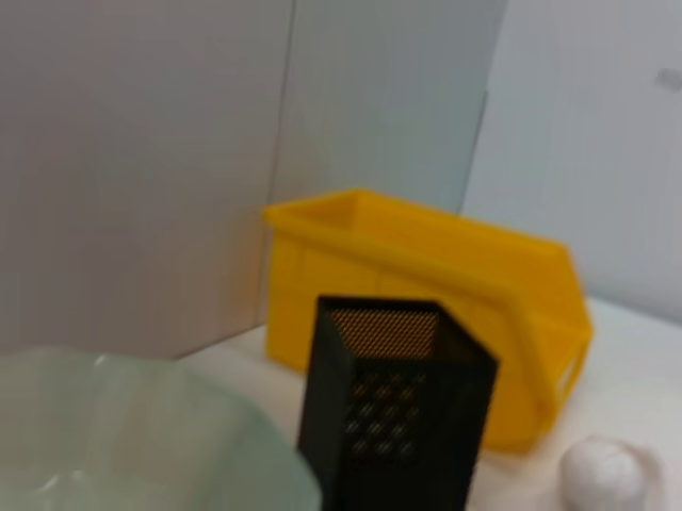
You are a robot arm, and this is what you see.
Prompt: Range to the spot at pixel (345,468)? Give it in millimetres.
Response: In this image, the depth of the spot at pixel (345,468) is roughly 296 mm.

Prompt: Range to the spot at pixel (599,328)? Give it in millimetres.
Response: In this image, the depth of the spot at pixel (599,328) is roughly 675 mm.

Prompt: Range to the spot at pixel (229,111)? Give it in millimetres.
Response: In this image, the depth of the spot at pixel (229,111) is roughly 442 mm.

